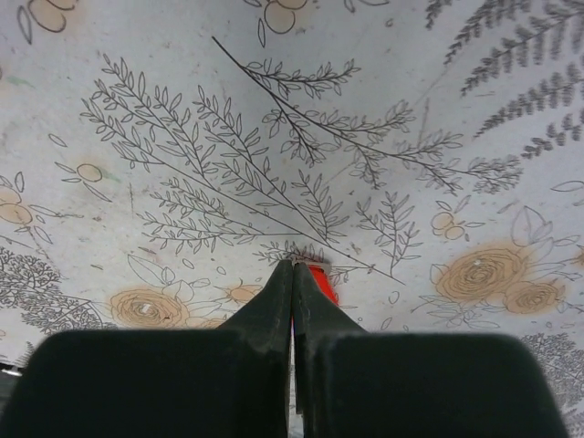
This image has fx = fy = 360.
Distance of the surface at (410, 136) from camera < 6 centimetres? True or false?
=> false
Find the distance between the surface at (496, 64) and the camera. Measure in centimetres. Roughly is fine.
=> 11
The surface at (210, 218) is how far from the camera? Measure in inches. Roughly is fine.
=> 6
